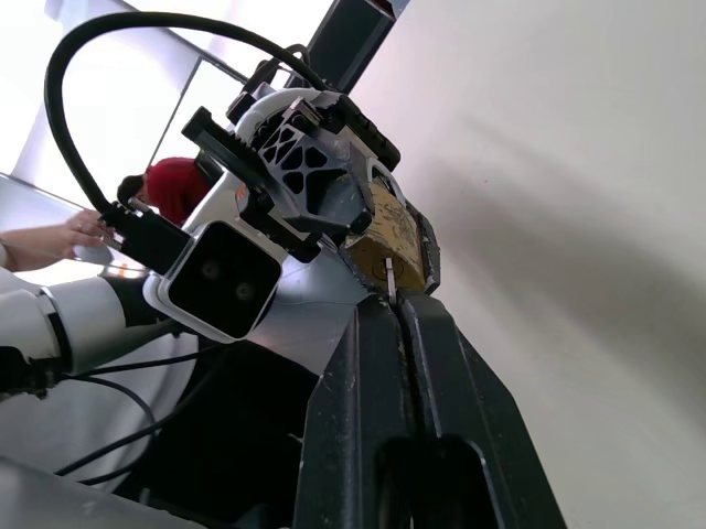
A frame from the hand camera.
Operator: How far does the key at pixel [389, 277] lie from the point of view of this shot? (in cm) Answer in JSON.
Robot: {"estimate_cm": 10.5}
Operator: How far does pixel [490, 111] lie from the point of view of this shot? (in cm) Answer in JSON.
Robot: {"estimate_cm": 34.3}
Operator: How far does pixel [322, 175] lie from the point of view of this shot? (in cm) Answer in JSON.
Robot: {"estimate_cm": 11.5}
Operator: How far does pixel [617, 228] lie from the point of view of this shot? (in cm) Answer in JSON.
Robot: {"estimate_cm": 21.5}
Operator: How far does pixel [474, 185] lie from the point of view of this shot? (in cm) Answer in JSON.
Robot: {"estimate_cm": 32.7}
